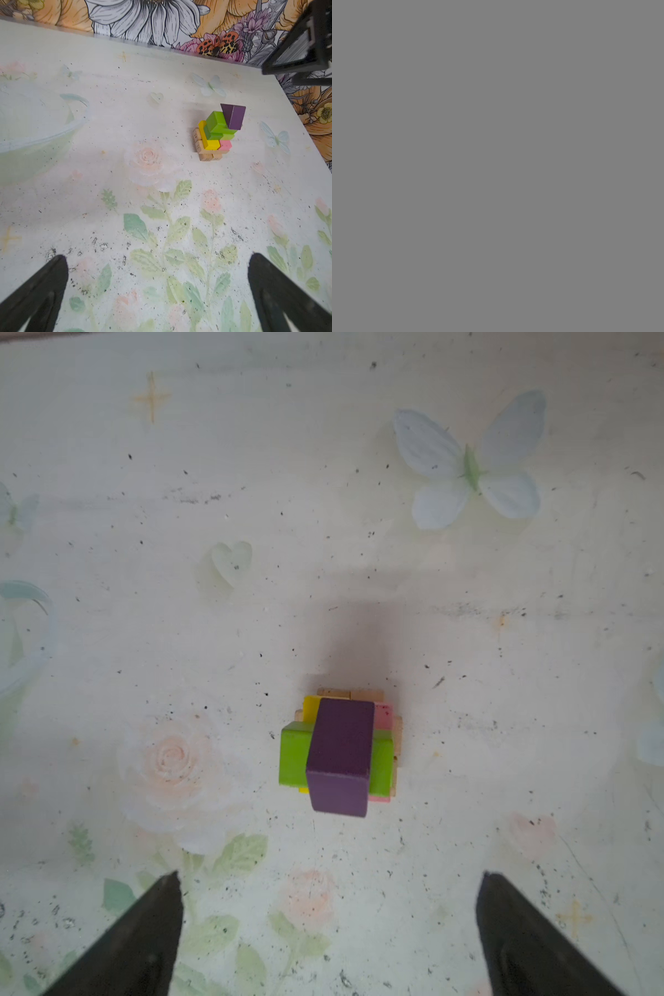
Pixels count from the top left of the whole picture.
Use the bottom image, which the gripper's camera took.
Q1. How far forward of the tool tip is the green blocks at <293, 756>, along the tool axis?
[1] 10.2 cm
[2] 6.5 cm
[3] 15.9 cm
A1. 1

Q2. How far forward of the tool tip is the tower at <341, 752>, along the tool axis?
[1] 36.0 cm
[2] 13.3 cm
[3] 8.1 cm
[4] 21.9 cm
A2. 3

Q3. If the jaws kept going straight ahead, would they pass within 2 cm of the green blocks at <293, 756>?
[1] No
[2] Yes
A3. 1

